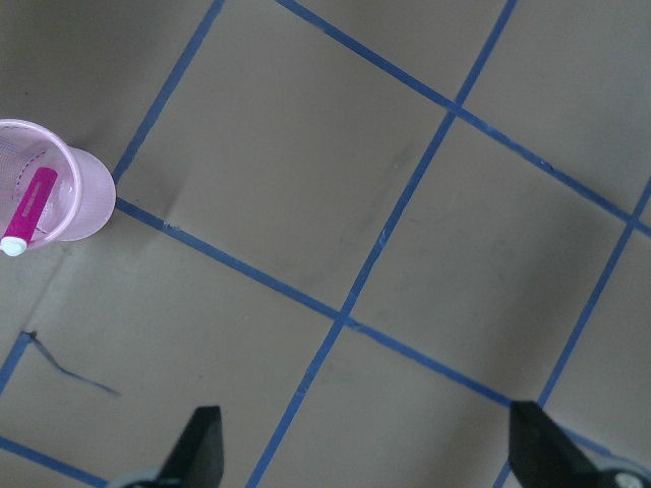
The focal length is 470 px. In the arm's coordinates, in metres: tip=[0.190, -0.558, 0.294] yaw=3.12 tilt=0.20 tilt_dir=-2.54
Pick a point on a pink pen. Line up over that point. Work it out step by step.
Pink pen: pixel (16, 238)
Spot straight below the gripper: (289, 307)
Offset right in the image ≈ -0.190 m
Offset up in the image ≈ 0.067 m
Image right, in the arm's axes = (cos(yaw), sin(yaw)) = (cos(3.12), sin(3.12)) = (-1.000, 0.022)
Image up, in the arm's axes = (-sin(yaw), cos(yaw)) = (-0.022, -1.000)
Move = offset right × image right + offset up × image up = -0.190 × (-1.000, 0.022) + 0.067 × (-0.022, -1.000) = (0.189, -0.071) m
Target = tip + move = (0.190, -0.558) + (0.189, -0.071) = (0.379, -0.629) m
Length of the move = √(0.189² + (-0.071)²) = 0.202 m
Lined up to begin with (within 0.02 m)? 0.202 ≥ 0.02, so no
